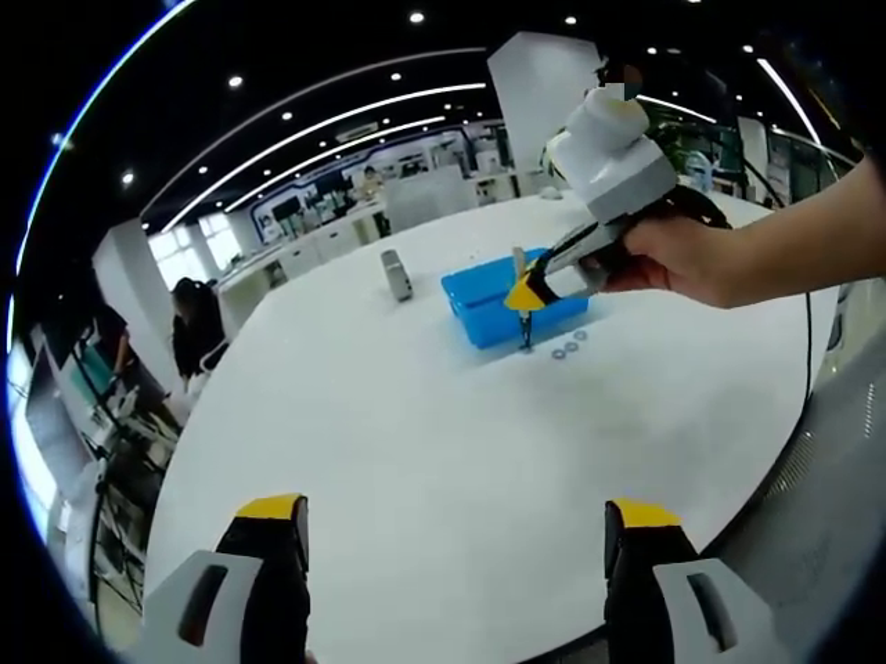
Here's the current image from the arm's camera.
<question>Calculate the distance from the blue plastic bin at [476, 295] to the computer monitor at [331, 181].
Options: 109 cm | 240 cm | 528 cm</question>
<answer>528 cm</answer>
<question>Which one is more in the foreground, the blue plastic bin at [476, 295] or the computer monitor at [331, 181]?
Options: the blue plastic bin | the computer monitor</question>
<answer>the blue plastic bin</answer>
